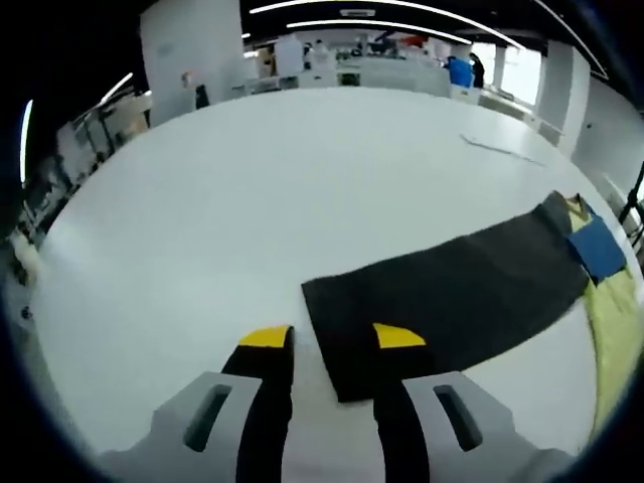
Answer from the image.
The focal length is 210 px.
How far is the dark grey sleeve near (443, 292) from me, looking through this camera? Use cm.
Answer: 13.8 cm
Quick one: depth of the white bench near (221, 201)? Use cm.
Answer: 22.4 cm
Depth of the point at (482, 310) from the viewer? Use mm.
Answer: 124 mm
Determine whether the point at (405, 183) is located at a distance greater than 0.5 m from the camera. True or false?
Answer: false
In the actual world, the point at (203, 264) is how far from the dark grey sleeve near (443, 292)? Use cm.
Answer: 19.9 cm
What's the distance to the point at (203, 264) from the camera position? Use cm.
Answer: 16.6 cm
